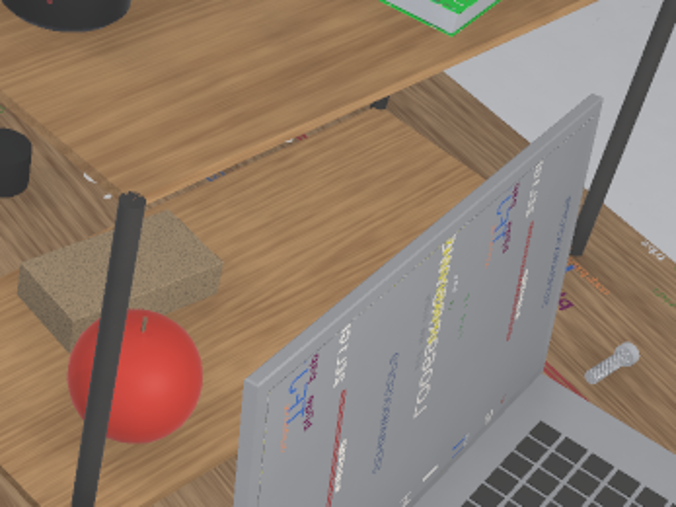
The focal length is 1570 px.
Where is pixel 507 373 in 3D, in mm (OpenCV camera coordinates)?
(106, 75, 1015)

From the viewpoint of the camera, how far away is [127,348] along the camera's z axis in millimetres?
914

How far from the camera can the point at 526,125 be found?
2504 mm

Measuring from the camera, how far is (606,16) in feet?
9.256

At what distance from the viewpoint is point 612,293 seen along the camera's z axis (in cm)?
118.1

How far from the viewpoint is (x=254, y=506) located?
29.97 inches

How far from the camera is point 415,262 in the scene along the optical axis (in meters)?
0.811

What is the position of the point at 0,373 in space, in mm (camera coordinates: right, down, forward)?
(-211, 76, 978)

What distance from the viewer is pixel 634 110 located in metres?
1.121

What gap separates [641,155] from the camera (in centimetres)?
250.6

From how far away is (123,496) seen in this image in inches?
36.44
